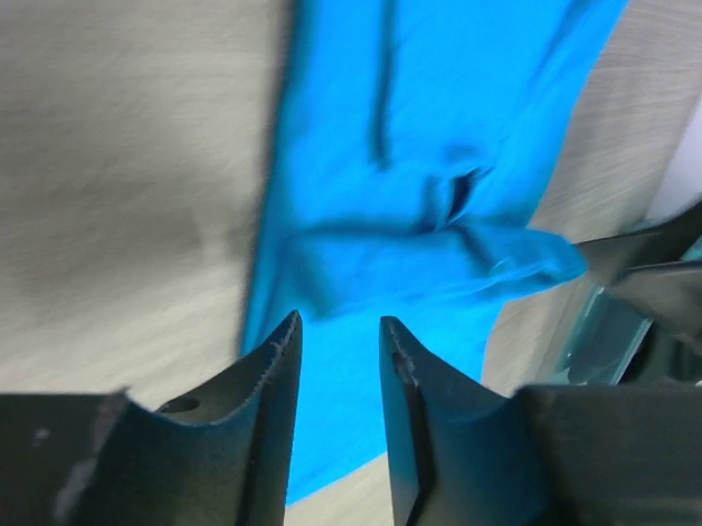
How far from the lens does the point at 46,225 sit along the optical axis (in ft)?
0.40

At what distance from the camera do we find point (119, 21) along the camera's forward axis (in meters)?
0.11

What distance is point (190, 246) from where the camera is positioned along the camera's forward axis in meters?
0.15

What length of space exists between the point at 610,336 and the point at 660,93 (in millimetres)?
306

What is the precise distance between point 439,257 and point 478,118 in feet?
0.24

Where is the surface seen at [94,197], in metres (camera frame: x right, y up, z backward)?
(-0.074, 0.019, -0.126)

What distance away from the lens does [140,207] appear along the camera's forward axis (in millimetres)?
136

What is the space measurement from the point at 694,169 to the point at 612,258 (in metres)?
0.42

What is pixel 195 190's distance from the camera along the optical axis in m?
0.14

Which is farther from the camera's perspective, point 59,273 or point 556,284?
point 556,284

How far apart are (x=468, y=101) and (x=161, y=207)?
0.15 metres

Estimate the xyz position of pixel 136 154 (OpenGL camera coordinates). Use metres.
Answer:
(-0.063, 0.032, -0.128)

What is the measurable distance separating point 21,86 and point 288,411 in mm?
104

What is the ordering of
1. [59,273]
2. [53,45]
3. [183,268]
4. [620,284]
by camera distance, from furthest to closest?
[620,284], [183,268], [59,273], [53,45]

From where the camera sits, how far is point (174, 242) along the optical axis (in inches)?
5.84

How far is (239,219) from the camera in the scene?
0.16m

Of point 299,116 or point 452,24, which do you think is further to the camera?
point 452,24

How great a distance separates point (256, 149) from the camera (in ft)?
0.51

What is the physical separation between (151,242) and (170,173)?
24 mm

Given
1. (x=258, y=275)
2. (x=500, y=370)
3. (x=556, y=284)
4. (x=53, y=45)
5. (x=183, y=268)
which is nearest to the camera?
(x=53, y=45)

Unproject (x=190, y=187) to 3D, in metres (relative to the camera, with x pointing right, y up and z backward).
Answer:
(-0.053, 0.025, -0.144)

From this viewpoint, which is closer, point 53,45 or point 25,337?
point 53,45

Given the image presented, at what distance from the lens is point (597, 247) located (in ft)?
1.00
